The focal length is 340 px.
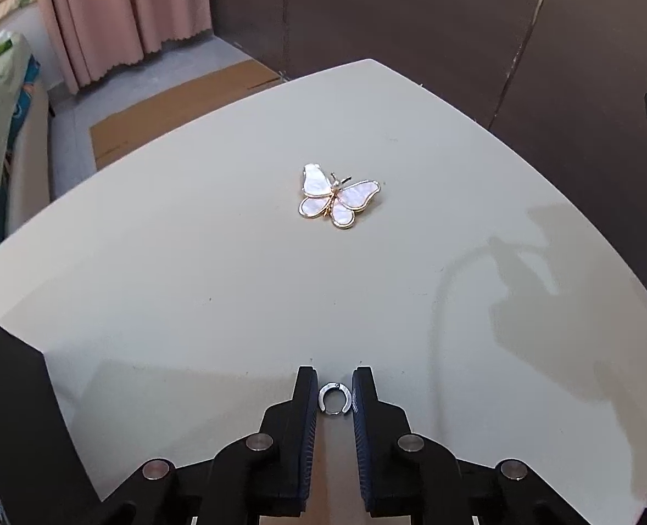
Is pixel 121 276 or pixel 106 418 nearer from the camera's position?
pixel 106 418

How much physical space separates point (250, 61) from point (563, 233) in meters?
1.31

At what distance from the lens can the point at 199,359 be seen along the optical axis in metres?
0.13

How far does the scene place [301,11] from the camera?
778 mm

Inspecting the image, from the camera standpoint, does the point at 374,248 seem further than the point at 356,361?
Yes

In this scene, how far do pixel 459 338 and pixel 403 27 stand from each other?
0.69m

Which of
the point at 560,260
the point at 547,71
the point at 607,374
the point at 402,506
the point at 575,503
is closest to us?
the point at 402,506

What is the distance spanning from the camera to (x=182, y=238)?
15.6 cm

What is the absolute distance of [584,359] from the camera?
0.417 feet

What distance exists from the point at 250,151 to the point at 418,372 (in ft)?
0.49

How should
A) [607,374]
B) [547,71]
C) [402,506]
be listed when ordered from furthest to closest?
[547,71] > [607,374] > [402,506]

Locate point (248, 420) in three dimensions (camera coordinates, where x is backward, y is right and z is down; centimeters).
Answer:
(-11.5, -2.9, 5.9)

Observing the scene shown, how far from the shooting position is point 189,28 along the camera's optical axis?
116.8cm

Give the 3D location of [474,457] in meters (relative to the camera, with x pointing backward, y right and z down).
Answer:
(-0.108, 0.060, 0.076)

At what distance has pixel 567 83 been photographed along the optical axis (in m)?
0.36

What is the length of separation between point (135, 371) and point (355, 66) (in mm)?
268

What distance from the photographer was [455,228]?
164mm

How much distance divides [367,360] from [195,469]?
8.1cm

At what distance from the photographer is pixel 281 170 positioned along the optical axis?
0.592 ft

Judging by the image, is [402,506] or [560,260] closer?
[402,506]

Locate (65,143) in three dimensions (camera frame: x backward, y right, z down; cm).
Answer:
(-90.3, -92.8, -45.3)

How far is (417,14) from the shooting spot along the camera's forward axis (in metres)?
0.52
